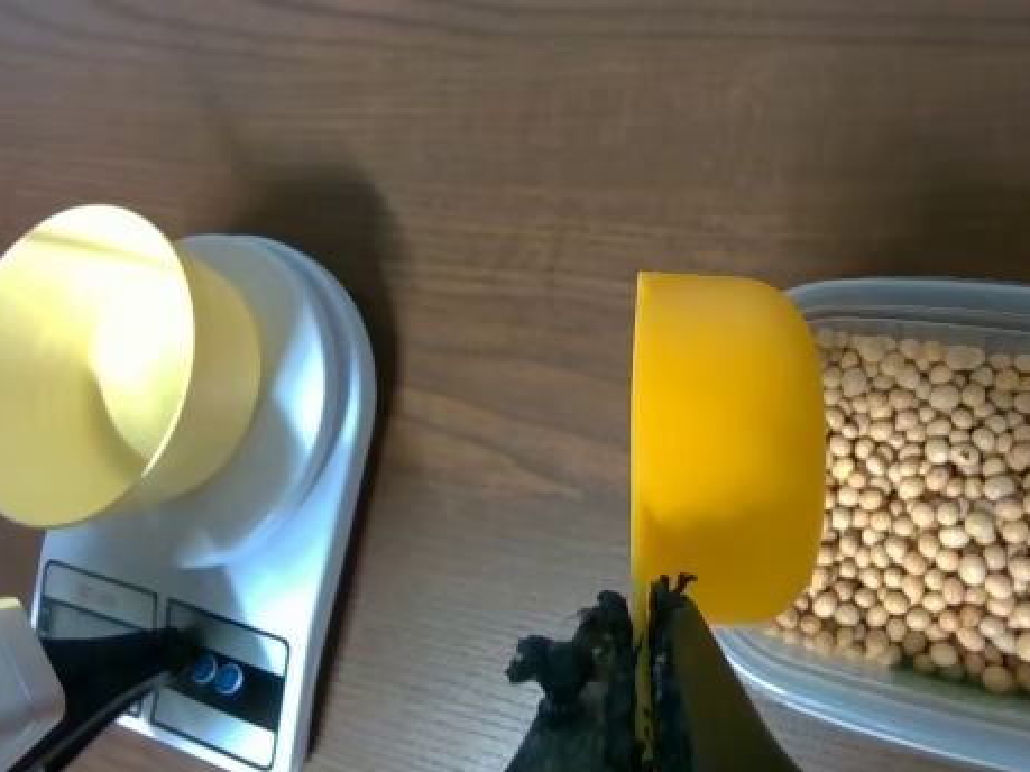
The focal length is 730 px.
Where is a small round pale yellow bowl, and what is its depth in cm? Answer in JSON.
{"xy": [104, 360], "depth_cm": 31.3}
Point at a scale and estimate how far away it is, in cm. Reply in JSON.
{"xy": [214, 564], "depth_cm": 30.0}
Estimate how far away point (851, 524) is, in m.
0.212
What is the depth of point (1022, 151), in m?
0.260
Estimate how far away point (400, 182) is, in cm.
33.5
